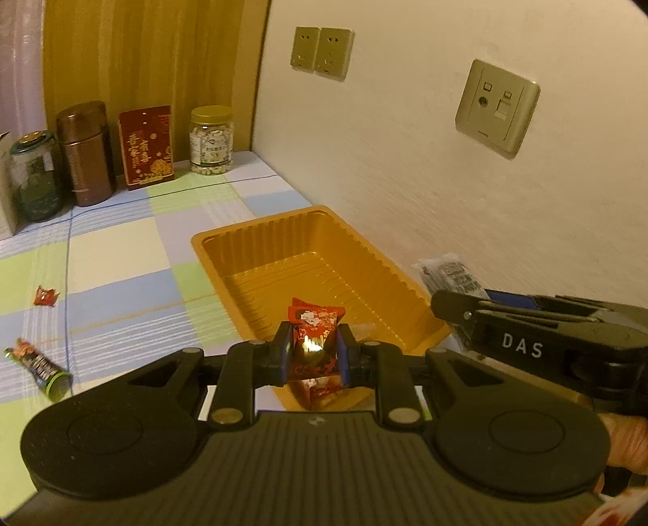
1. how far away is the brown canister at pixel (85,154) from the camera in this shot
About 419 mm
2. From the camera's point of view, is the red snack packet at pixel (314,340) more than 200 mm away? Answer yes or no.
No
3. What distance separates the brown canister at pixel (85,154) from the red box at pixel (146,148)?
About 127 mm
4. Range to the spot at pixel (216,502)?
About 35 mm
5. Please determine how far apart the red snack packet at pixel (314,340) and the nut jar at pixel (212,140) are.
About 552 mm
